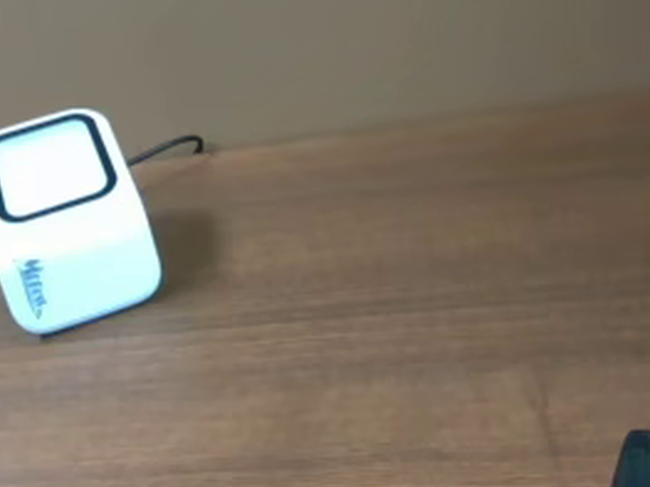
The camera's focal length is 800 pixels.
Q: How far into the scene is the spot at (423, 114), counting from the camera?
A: 0.629 m
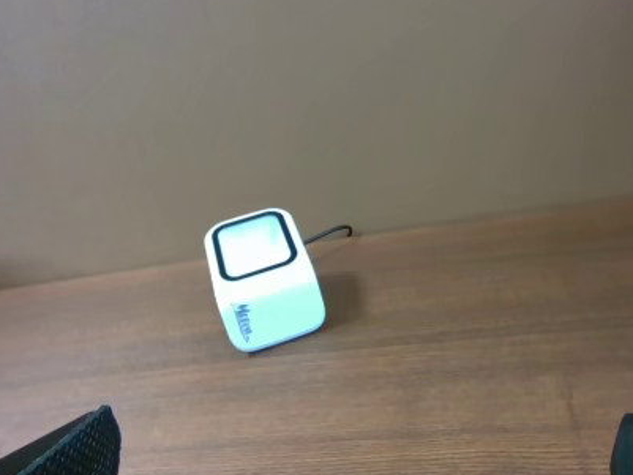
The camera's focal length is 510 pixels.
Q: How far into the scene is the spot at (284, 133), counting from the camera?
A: 0.608 m
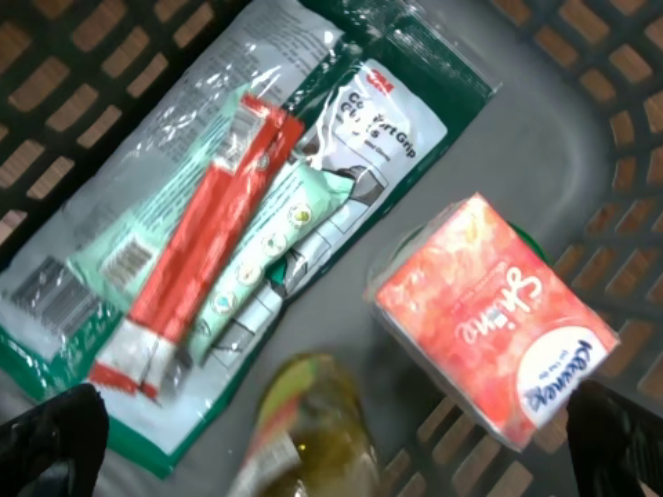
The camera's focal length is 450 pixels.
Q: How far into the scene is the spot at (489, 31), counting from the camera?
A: 0.258 m
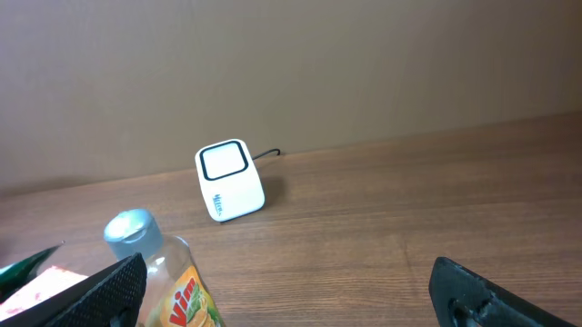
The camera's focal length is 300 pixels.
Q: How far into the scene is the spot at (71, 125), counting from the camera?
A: 0.665 m
